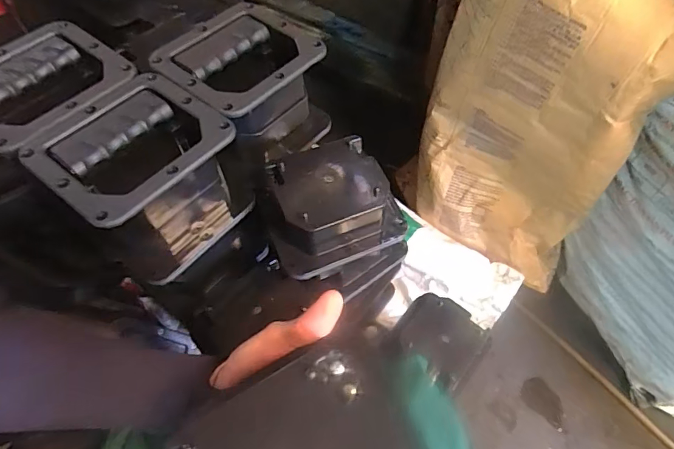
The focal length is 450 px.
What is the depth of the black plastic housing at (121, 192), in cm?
47.2
